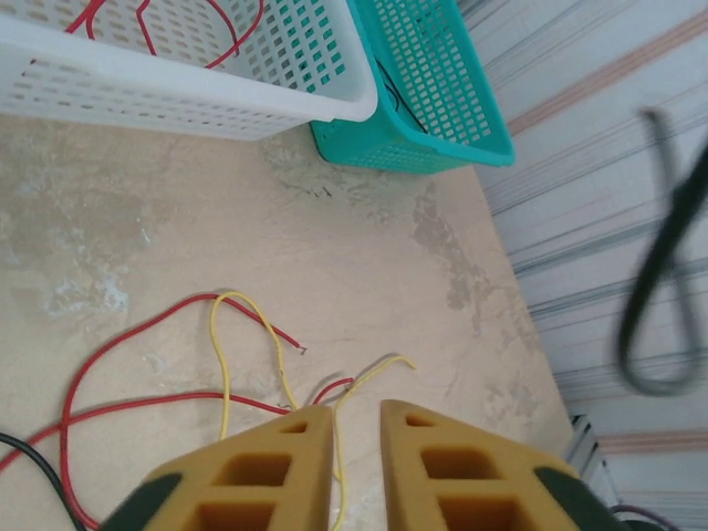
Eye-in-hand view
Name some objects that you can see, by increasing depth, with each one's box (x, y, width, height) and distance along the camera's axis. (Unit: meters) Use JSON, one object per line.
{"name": "black wire", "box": [0, 433, 86, 98], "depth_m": 0.192}
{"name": "yellow wire", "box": [332, 355, 85, 176], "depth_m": 0.311}
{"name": "white plastic basket", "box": [0, 0, 377, 140], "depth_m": 0.338}
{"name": "teal plastic basket", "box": [311, 0, 203, 174], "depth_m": 0.554}

